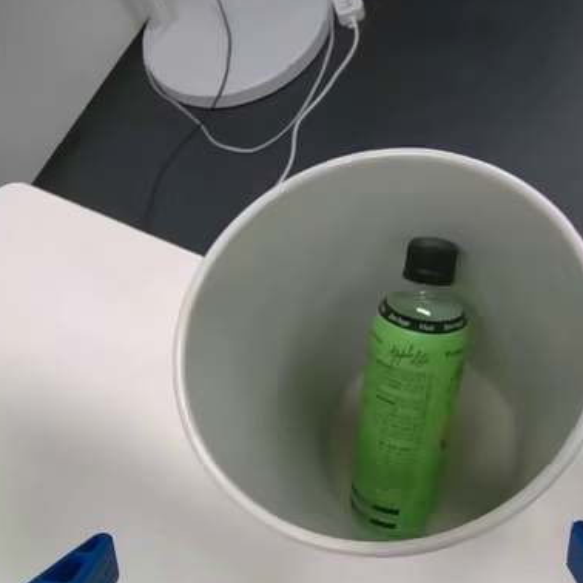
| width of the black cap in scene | 1 inch |
